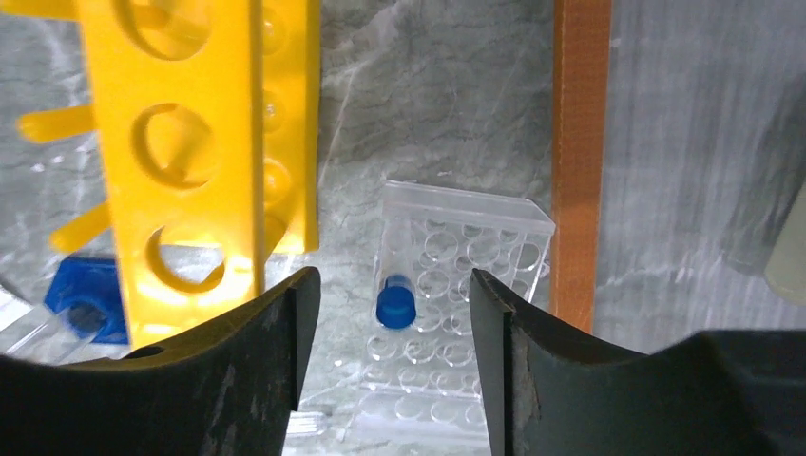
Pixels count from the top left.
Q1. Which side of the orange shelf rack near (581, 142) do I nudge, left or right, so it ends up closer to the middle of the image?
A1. Right

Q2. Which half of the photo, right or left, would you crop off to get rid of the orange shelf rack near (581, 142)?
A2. Right

